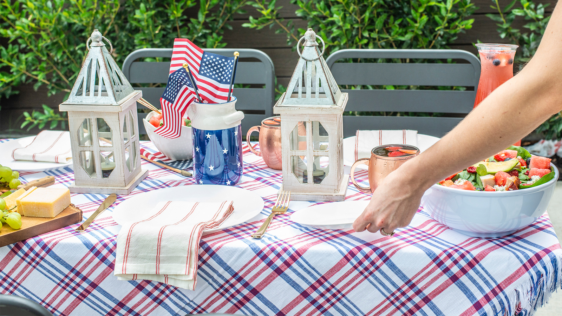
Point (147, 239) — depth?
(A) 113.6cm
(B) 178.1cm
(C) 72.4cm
A
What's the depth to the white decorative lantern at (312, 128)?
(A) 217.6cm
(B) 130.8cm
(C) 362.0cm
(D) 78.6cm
B
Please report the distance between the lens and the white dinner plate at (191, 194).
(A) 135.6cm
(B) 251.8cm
A
